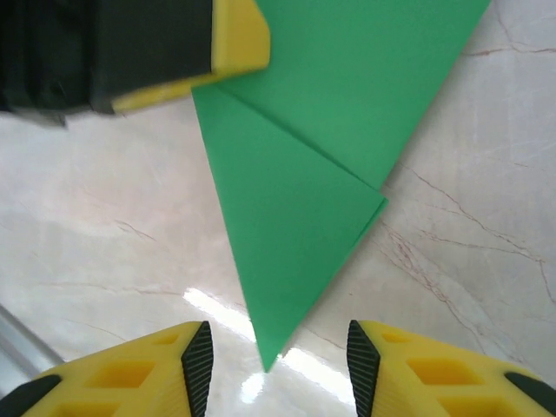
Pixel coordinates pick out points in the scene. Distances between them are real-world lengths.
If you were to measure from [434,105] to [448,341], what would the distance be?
3.98 inches

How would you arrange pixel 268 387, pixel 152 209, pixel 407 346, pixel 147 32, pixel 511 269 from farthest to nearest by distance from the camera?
pixel 152 209, pixel 268 387, pixel 511 269, pixel 147 32, pixel 407 346

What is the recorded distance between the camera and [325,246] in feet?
0.483

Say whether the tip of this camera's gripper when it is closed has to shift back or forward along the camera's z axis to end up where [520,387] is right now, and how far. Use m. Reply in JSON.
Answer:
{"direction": "back", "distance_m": 0.034}

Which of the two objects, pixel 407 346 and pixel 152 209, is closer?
pixel 407 346

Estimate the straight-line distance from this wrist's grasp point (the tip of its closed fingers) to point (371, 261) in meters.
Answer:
0.074

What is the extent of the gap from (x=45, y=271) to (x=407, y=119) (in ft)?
0.783

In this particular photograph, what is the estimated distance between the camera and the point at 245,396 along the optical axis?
16.6 centimetres

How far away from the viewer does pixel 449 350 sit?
71mm

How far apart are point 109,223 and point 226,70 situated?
14.2 cm

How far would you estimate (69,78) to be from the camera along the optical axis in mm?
97

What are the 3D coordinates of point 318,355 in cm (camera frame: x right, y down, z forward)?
(2.0, 6.7, 15.6)

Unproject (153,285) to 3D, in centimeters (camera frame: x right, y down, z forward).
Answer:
(-6.9, 4.3, 19.3)

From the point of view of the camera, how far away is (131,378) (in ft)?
0.238

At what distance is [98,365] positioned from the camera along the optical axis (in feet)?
0.223

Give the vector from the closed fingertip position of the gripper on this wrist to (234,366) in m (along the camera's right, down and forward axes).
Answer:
(-0.021, 0.043, 0.077)

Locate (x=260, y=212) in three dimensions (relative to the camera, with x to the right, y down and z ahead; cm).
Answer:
(-0.6, 0.1, 14.9)

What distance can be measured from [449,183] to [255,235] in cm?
8.6

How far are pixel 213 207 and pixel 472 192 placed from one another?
0.124m

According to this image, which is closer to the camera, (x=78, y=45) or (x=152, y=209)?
(x=78, y=45)

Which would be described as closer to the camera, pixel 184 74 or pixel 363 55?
pixel 184 74

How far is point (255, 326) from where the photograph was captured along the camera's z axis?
15.7 centimetres

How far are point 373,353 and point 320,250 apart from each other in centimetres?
7.8

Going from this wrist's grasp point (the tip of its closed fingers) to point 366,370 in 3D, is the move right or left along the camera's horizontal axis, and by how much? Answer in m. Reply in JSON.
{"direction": "right", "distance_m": 0.019}

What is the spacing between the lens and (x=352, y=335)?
8.8 centimetres

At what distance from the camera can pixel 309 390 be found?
155 mm

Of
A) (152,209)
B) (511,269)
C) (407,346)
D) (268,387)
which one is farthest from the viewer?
(152,209)
